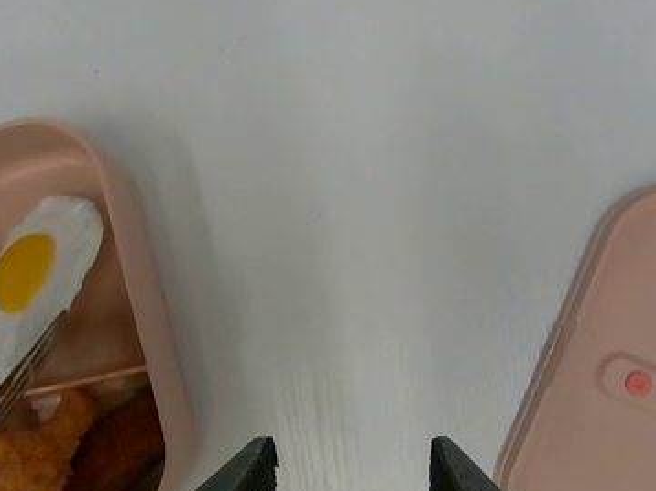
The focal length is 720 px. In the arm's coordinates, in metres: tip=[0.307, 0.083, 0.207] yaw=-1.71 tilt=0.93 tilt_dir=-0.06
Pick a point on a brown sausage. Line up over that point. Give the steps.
Brown sausage: at (121, 447)
Spot straight below the gripper: (395, 412)
Gap right in the picture: about -0.125 m
Gap up in the picture: about -0.016 m
Picture right, in the arm's axes = (cos(yaw), sin(yaw)) = (cos(-1.71), sin(-1.71)) = (-0.139, -0.990)
Picture up, in the arm's axes = (-sin(yaw), cos(yaw)) = (0.990, -0.139)
Move = gap right * picture right + gap up * picture up = -0.125 * (-0.139, -0.990) + (-0.016) * (0.990, -0.139) = (0.002, 0.126) m
Target = tip + move = (0.307, 0.083) + (0.002, 0.126) = (0.309, 0.209) m
Length of the move = sqrt(0.002^2 + 0.126^2) = 0.126 m
Lined up before the move (within 0.02 m)? 0.126 >= 0.02, so no
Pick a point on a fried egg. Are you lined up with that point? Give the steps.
Fried egg: at (48, 251)
Spot straight below the gripper: (395, 412)
Gap right in the picture: about -0.163 m
Gap up in the picture: about 0.075 m
Picture right, in the arm's axes = (cos(yaw), sin(yaw)) = (cos(-1.71), sin(-1.71)) = (-0.139, -0.990)
Picture up, in the arm's axes = (-sin(yaw), cos(yaw)) = (0.990, -0.139)
Move = gap right * picture right + gap up * picture up = -0.163 * (-0.139, -0.990) + 0.075 * (0.990, -0.139) = (0.097, 0.151) m
Target = tip + move = (0.307, 0.083) + (0.097, 0.151) = (0.404, 0.234) m
Length of the move = sqrt(0.097^2 + 0.151^2) = 0.179 m
Lined up (within 0.02 m)? 0.179 >= 0.02, so no
